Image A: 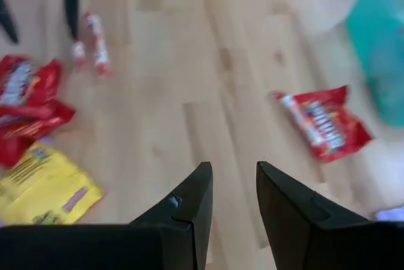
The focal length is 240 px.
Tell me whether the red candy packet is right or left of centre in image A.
left
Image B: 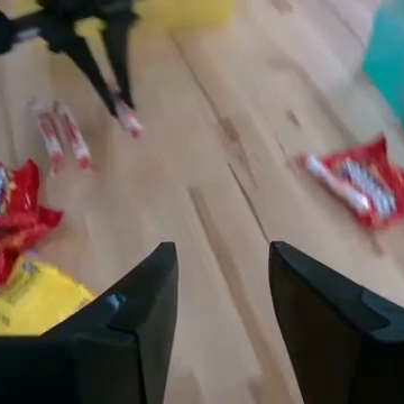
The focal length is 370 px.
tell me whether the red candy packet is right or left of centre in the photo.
right
